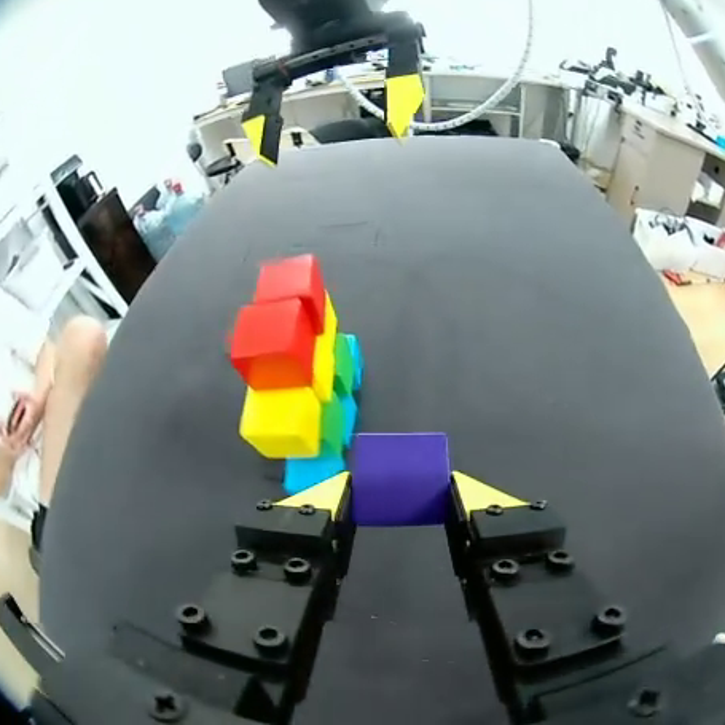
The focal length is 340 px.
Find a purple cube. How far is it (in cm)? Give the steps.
Location: (399, 477)
Edge pixels: (352, 480), (450, 480)
Size in pixels = 450 - 352 = 98 px
Physical size ≈ 3.0 cm
Distance from the camera = focal length * physical size / size in pixels = 340 * 3.0 / 98 = 10.4 cm
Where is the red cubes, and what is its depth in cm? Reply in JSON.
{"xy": [281, 321], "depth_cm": 14.0}
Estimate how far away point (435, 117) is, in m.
2.171
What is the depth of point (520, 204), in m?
0.406
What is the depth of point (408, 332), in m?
0.285
